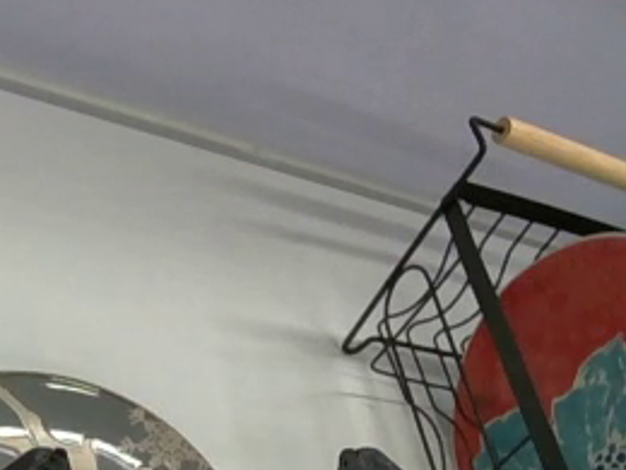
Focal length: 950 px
Input: How far away does point (287,321) sit from the point where this was shot? Answer in metres.
Output: 0.673
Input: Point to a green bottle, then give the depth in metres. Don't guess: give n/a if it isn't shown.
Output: n/a
Input: Estimate how far point (39,273) lies from point (316,3) in the physical scene. Answer in metres.
Output: 0.324
